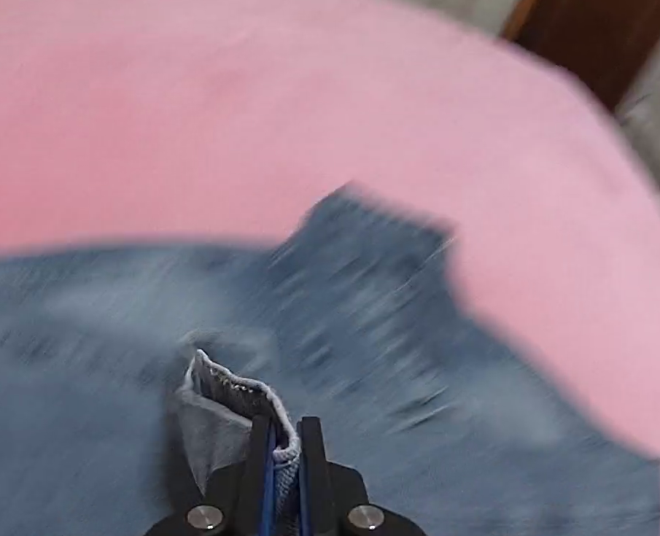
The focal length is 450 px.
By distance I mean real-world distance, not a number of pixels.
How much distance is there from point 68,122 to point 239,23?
37.5cm

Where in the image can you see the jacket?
[44, 430]

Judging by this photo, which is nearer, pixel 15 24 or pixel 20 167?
pixel 20 167

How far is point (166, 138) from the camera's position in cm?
40.3

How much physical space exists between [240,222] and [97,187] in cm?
12.7

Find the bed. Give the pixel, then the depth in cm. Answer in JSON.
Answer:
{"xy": [190, 102], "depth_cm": 45.4}

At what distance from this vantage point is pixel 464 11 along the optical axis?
215.1 cm

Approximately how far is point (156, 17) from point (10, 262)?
1.653ft

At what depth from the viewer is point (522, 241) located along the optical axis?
1.602ft

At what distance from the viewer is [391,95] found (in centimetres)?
61.4

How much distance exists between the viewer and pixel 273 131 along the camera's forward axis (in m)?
0.460

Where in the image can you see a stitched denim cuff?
[227, 401]

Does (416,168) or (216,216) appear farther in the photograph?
(416,168)

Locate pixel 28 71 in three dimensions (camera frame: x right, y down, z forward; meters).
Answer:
(-0.354, -0.253, 0.419)

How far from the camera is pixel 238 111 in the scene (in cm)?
46.7

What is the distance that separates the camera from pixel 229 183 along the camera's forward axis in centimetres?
38.8

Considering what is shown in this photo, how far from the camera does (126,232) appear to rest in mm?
318

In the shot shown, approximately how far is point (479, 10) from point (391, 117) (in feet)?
7.079

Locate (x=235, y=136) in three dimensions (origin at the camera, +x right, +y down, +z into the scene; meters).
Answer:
(-0.093, -0.134, 0.436)

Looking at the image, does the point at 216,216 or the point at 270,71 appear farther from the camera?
the point at 270,71
